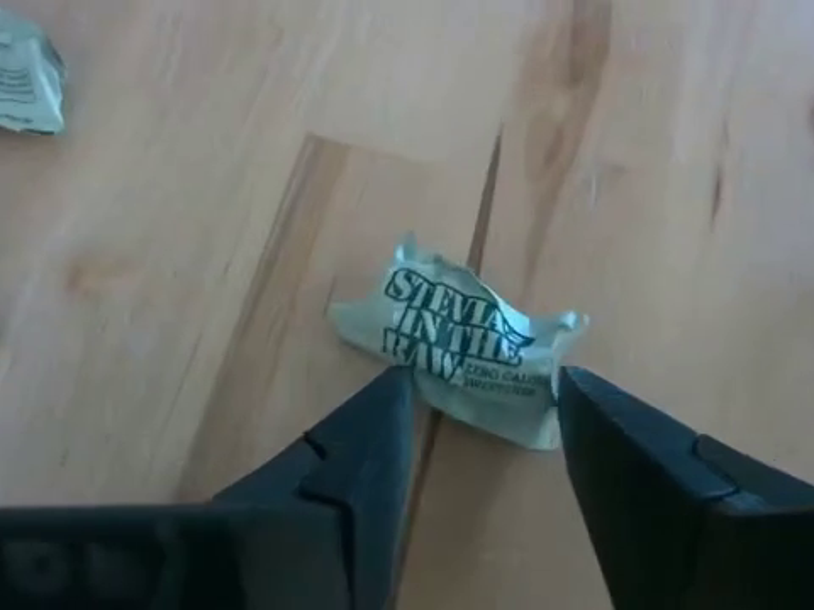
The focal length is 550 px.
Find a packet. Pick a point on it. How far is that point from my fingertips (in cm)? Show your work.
Where the fingertips would meet: at (498, 397), depth ≈ 10.9 cm
Packet: at (490, 399), depth ≈ 10.6 cm
Forward = object depth - fingertip depth = 10.6 - 10.9 = -0.3 cm
Right of the fingertips ≈ -0.2 cm
Down from the fingertips ≈ 0.0 cm
Straight-line distance = √(forward² + right² + down²) = √((-0.3)² + (-0.2)² + 0.0²) = 0.4 cm
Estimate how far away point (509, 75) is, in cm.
14.0
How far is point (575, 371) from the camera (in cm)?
10.2
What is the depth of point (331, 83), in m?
0.133
